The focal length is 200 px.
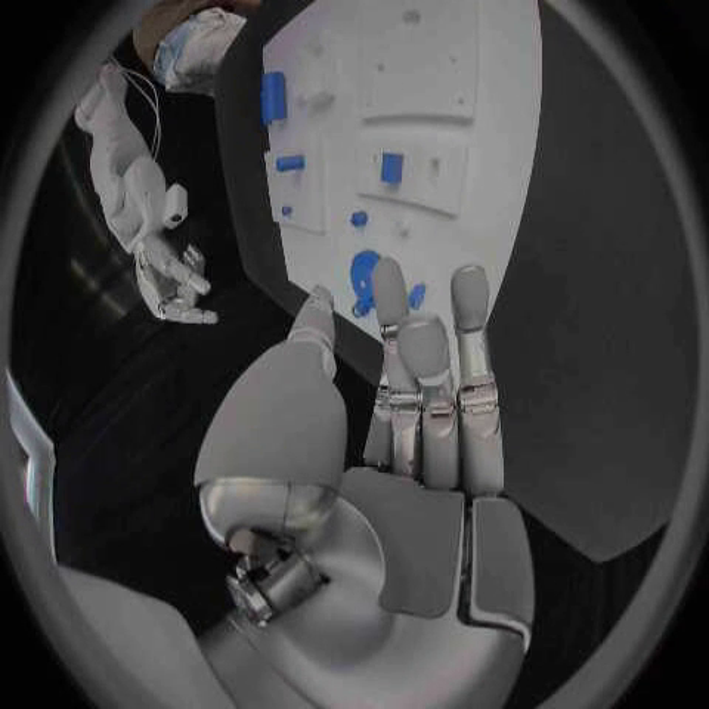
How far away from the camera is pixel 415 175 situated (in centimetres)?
14.3

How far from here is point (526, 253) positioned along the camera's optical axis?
121 millimetres

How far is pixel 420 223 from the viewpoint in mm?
168

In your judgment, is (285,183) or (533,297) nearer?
(533,297)

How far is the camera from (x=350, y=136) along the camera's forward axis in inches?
6.52

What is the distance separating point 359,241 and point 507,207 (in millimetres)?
158

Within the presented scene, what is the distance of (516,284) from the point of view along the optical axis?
0.14 m

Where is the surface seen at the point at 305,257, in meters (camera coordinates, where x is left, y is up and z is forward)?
(0.085, 0.126, 0.304)

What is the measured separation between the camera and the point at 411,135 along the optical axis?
0.420 feet

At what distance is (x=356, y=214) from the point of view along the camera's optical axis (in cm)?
19.2

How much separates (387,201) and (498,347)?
0.530ft

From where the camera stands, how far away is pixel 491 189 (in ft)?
0.38

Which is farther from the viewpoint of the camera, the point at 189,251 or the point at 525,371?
the point at 189,251

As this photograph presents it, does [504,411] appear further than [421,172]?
Yes

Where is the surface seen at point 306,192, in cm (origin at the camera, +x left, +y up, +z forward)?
(7.0, 17.8, 23.6)

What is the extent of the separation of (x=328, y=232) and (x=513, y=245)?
0.700ft

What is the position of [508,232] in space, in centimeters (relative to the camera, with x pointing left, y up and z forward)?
(-12.1, 7.9, 12.3)

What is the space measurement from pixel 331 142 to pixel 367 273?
0.448 feet

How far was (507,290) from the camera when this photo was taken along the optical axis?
14.6 cm

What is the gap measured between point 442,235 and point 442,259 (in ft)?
0.06

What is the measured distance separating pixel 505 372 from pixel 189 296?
1.341 ft
